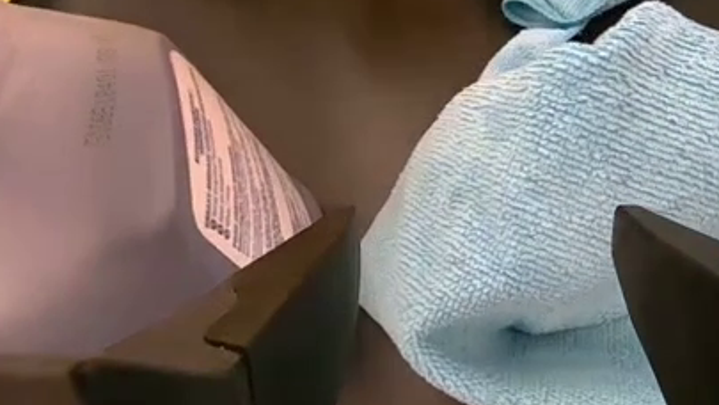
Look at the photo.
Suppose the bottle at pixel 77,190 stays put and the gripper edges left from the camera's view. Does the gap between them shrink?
yes
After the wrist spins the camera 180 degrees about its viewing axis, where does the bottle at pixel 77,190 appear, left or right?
right
